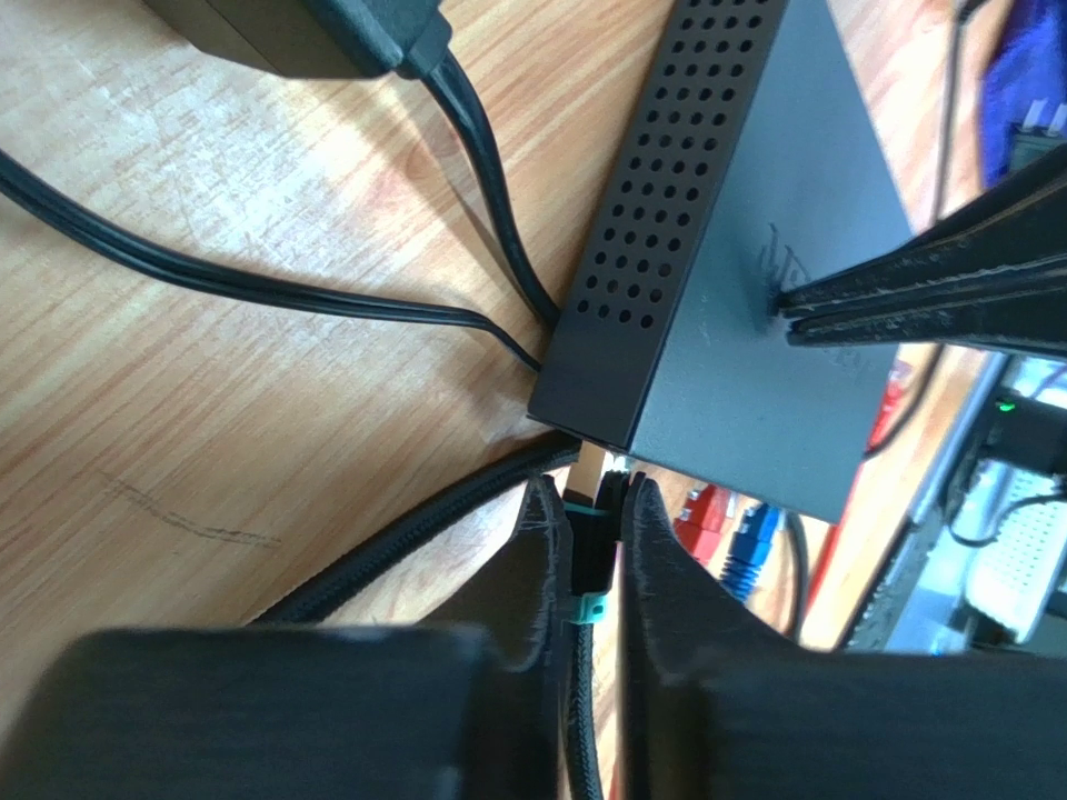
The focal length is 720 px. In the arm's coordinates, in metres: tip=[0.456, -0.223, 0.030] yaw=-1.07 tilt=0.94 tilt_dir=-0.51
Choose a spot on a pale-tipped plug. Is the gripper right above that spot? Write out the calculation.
Pale-tipped plug: pixel (597, 468)
Where the gripper would land: (536, 469)
Offset right in the picture ≈ -0.007 m (measured in the arm's xy plane; from this camera angle, the point appears right of the landing spot)
Offset up in the picture ≈ 0.013 m
Picture right, in the arm's axes = (cos(yaw), sin(yaw)) = (cos(-1.07), sin(-1.07)) = (0.480, -0.877)
Picture up, in the arm's axes = (-sin(yaw), cos(yaw)) = (0.877, 0.480)
Move = offset right · picture right + offset up · picture up = -0.007 · (0.480, -0.877) + 0.013 · (0.877, 0.480) = (0.008, 0.012) m
Target = tip + move = (0.456, -0.223) + (0.008, 0.012) = (0.464, -0.211) m
Distance to move = √(0.008² + 0.012²) = 0.014 m
Lined up (within 0.02 m)? 0.014 < 0.02, so yes
